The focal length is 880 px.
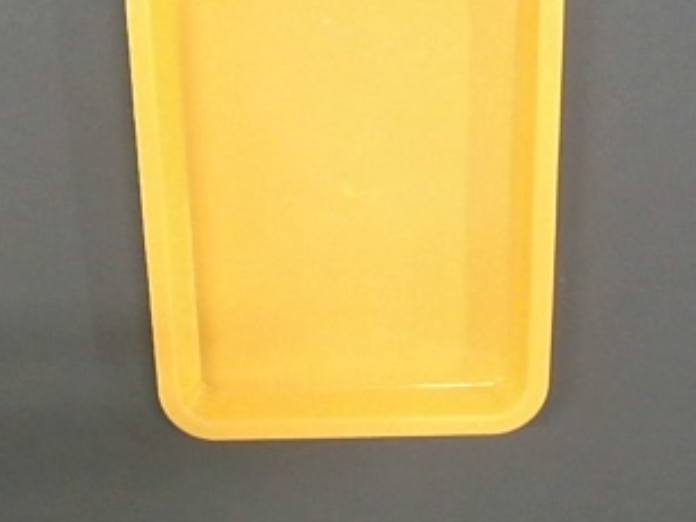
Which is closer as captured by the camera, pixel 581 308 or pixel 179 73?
pixel 179 73

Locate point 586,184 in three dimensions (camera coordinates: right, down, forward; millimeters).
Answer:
(159, -51, 587)

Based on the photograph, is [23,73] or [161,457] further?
[161,457]

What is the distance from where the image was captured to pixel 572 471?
2.112 feet

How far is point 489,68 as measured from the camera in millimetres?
565

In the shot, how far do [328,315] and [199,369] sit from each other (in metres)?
0.10

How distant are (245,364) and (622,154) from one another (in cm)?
29.5

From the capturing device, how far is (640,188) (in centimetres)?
58.9

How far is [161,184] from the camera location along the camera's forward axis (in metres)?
0.56

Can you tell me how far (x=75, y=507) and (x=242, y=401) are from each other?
15.8 centimetres

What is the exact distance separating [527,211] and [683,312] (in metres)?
0.14

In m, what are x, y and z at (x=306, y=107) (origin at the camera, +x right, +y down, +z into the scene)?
(-0.027, -0.100, 0.570)

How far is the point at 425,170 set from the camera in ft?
1.91

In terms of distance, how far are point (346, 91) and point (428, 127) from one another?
0.191 feet

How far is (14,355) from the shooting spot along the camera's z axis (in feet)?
2.02

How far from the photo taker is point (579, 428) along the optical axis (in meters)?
0.63

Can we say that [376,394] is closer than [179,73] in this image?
No

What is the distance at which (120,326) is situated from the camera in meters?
0.61

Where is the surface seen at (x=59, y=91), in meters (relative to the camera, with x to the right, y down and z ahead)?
(-0.189, -0.111, 0.569)

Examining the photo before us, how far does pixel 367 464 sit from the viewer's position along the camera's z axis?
64.1cm

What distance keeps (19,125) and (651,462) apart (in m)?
0.51
